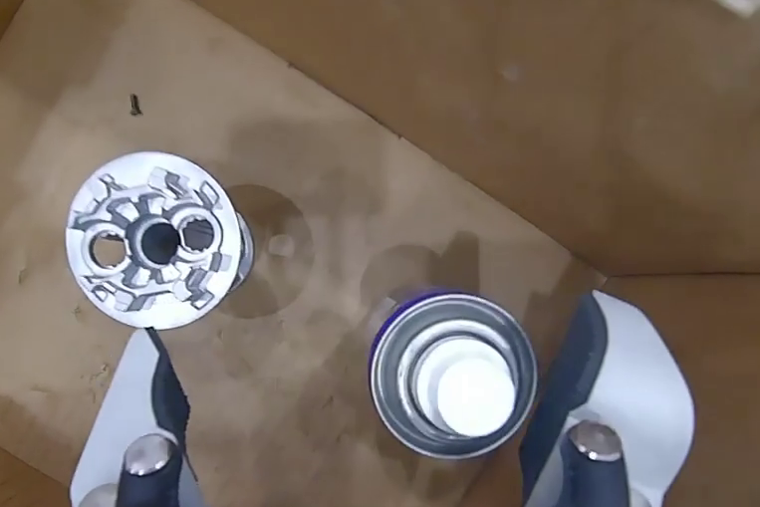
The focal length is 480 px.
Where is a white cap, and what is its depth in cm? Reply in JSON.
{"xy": [462, 385], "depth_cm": 10.8}
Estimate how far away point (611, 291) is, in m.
0.205
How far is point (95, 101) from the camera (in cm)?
20.0
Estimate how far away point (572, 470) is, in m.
0.075
